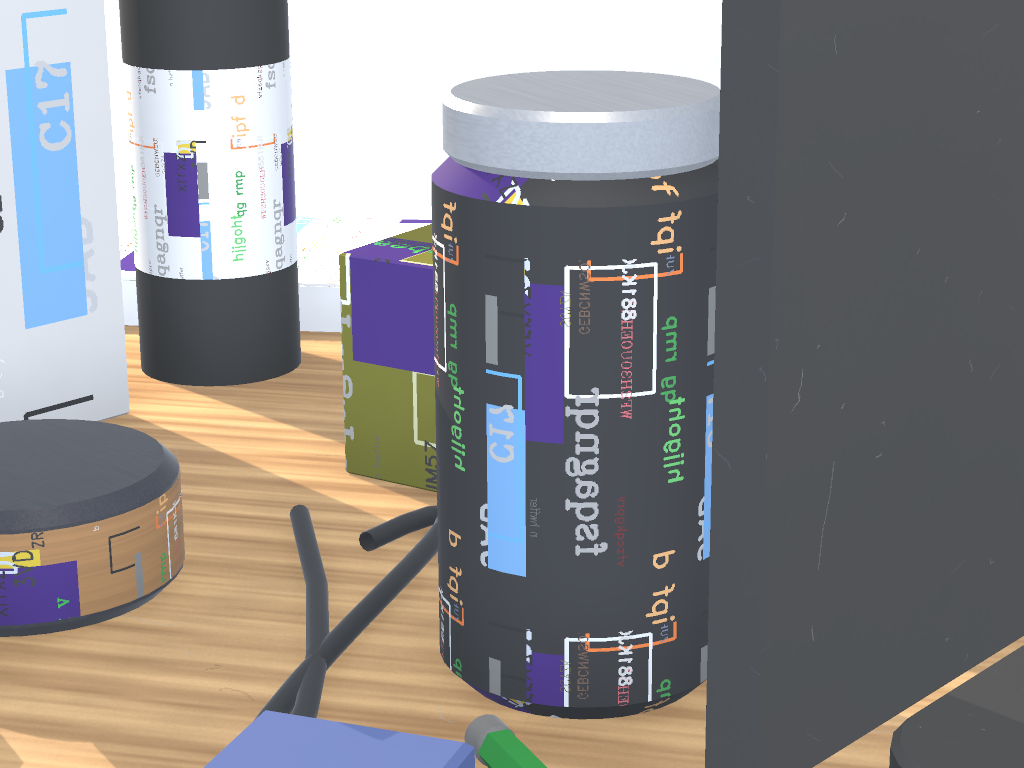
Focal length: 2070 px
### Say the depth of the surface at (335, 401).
Approx. 29.0 inches

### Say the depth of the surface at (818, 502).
Approx. 10.0 inches

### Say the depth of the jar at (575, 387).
Approx. 18.2 inches

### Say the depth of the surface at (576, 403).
Approx. 18.2 inches

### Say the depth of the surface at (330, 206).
Approx. 123.5 inches

